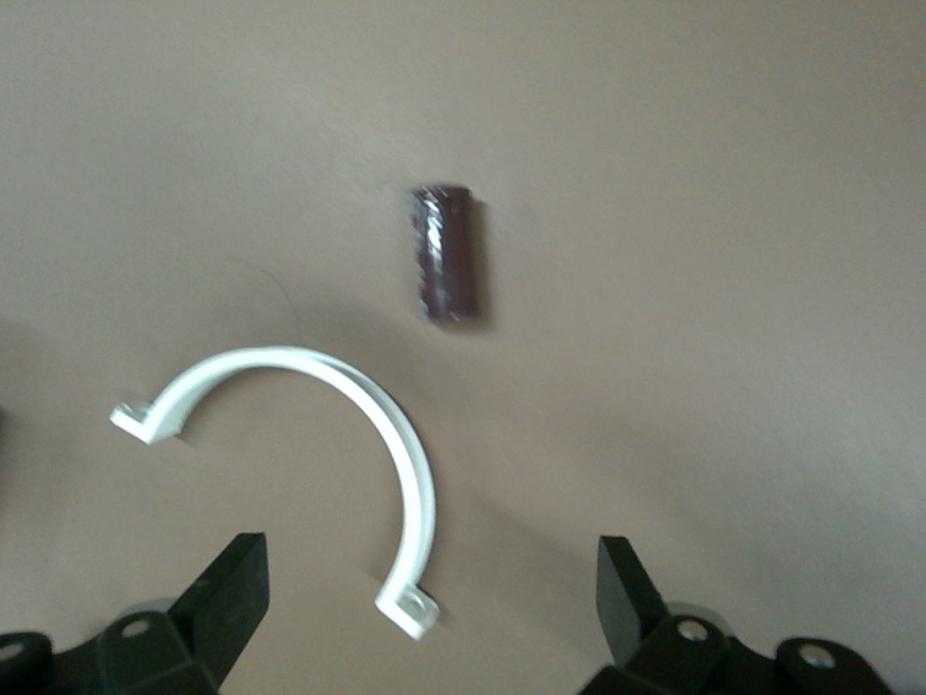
1. A tight bounding box around the dark brown electrolytic capacitor at (442,220) must grow to also include the white curved plastic hook at (155,420). Which side edge has to be pushed outward, the right or left one?
left
2. As the camera sees it, on which side, right or left, is the dark brown electrolytic capacitor at (442,220) free to be touched without a sideways swipe also catching the white curved plastic hook at (155,420)?
right
